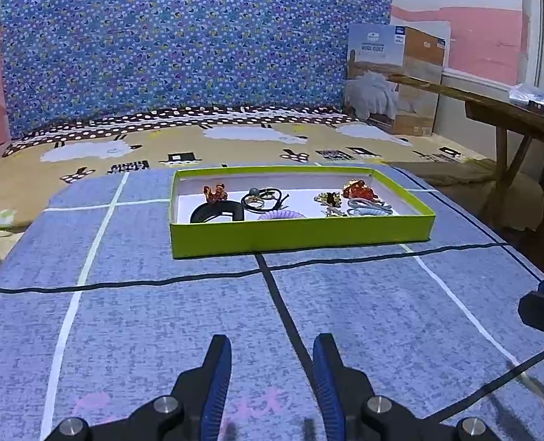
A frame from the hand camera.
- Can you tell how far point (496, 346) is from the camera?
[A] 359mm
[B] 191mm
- B
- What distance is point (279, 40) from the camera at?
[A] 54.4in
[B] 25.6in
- A
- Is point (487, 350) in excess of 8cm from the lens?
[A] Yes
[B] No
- A
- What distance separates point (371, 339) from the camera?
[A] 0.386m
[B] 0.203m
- B
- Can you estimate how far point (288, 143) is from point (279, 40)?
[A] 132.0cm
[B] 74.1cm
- B
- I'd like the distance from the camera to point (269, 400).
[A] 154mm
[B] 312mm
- A
